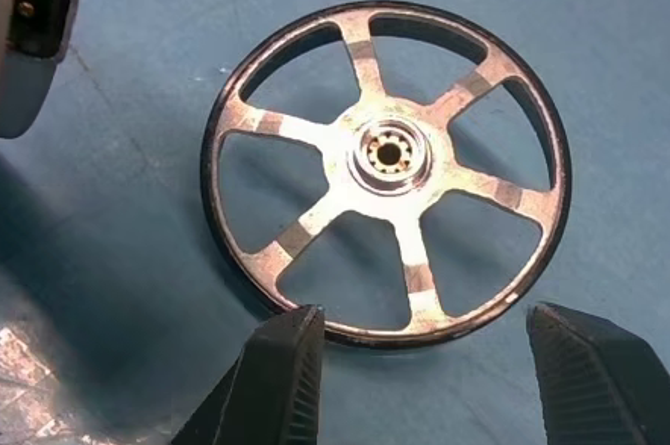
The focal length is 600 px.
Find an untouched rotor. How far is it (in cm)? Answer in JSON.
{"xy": [390, 165], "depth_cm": 14.2}
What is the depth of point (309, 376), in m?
0.086
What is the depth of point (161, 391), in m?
0.138
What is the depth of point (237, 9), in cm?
20.3
